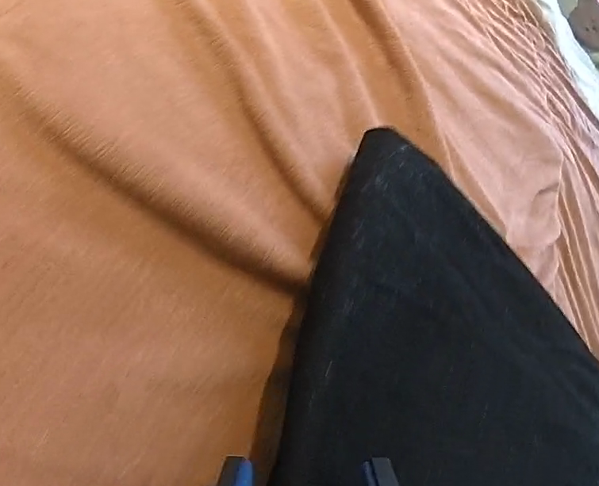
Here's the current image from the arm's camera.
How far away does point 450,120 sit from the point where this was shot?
30.7 centimetres
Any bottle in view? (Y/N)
N
